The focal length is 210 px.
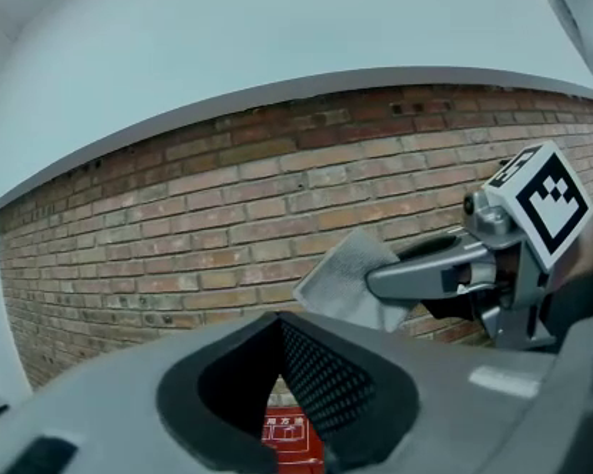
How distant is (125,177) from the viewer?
59.7cm

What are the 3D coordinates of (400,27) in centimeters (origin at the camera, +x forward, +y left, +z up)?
(40.4, -30.5, 55.4)

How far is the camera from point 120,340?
2.024 ft

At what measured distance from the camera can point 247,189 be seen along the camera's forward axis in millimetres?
587

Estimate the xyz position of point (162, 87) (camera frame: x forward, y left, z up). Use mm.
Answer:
(436, 363, 404)

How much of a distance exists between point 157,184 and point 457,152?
955mm

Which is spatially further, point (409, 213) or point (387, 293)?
point (409, 213)

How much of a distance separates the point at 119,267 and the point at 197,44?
0.767 meters

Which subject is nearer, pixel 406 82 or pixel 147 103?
pixel 147 103

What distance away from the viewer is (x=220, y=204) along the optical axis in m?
0.590

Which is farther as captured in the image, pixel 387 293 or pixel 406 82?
pixel 406 82

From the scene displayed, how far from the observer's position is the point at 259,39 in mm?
423

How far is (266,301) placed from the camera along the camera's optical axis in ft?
1.949

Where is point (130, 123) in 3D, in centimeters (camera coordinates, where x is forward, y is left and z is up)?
(44.2, 45.5, 30.7)

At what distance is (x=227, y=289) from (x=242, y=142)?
0.435 meters

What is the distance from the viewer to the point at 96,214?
23.86 inches

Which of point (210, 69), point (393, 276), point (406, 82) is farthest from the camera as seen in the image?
point (406, 82)

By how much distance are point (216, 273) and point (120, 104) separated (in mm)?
589

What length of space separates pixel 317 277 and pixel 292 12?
69.0cm

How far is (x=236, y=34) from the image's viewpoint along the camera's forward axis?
1.389ft

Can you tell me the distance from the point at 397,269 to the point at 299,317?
0.363 ft

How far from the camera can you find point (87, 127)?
445 millimetres

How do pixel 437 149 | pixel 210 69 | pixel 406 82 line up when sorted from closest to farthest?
pixel 210 69
pixel 406 82
pixel 437 149
